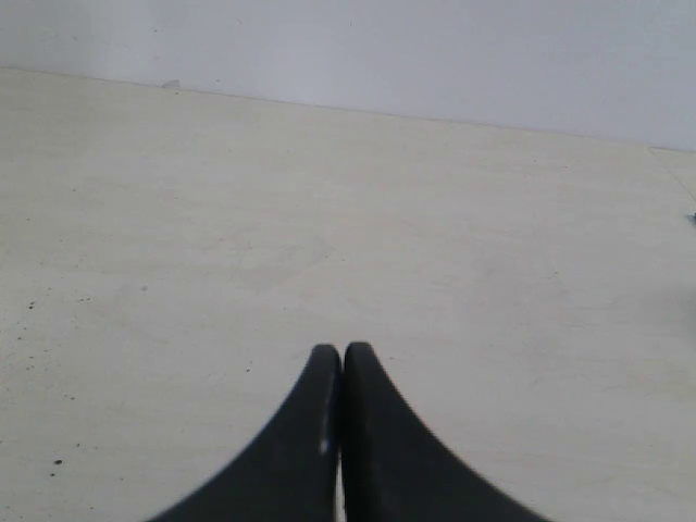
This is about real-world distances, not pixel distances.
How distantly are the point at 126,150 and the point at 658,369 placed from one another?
50.0 centimetres

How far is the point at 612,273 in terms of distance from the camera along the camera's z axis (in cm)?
46.2

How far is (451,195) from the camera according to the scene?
0.541 m

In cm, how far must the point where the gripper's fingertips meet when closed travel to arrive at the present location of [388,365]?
23.6

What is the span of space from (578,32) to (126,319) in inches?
22.59

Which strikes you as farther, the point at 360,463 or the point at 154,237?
the point at 154,237

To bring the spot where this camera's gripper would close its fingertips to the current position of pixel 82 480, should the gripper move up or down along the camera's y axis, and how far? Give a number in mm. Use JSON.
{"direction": "down", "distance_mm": 88}

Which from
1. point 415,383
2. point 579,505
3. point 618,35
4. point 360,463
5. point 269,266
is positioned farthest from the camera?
point 618,35

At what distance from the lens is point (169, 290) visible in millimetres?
383

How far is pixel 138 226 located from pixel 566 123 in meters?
0.538

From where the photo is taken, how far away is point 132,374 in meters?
0.322

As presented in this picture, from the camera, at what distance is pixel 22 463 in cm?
27.0

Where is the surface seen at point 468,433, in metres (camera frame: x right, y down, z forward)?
(0.071, 0.114, 0.314)

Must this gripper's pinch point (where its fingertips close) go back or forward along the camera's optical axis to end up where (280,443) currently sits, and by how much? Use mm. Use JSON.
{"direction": "back", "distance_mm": 43}

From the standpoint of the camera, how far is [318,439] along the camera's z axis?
0.257 ft

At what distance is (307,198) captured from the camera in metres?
0.507

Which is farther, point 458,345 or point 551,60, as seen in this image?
point 551,60

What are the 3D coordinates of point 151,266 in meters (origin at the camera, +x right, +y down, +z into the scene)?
(-0.145, 0.022, 0.402)

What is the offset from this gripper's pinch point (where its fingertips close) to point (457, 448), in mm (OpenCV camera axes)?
(63, 88, 185)

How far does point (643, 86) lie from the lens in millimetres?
664

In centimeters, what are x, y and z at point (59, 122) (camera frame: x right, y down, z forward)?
(-30.6, -12.2, 57.6)

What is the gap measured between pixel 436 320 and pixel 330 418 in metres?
0.312

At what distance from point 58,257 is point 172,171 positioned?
5.94 inches

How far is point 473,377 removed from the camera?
34.9cm

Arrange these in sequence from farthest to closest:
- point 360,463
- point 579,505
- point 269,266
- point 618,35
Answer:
point 618,35, point 269,266, point 579,505, point 360,463

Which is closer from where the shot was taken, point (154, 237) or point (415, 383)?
point (415, 383)

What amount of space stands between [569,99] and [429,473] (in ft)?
2.276
